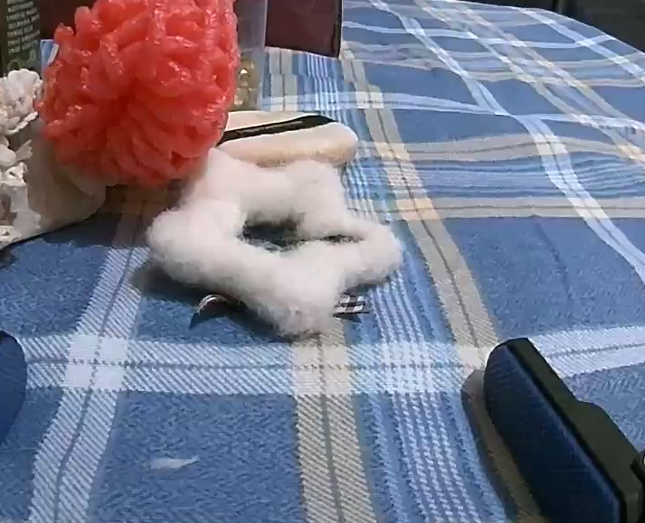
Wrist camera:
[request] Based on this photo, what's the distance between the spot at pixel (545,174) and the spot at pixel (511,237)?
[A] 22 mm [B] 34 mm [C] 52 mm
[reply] C
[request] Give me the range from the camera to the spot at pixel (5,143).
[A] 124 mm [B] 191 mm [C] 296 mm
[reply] A
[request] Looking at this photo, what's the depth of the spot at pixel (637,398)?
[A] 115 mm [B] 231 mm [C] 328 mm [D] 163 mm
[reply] A
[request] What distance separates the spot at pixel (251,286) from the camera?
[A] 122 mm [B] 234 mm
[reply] A
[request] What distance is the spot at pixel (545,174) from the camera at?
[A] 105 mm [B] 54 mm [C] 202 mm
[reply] C
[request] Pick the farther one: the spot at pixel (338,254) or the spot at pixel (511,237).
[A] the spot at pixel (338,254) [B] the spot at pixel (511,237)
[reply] B
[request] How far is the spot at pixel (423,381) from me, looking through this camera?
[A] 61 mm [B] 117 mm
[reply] B
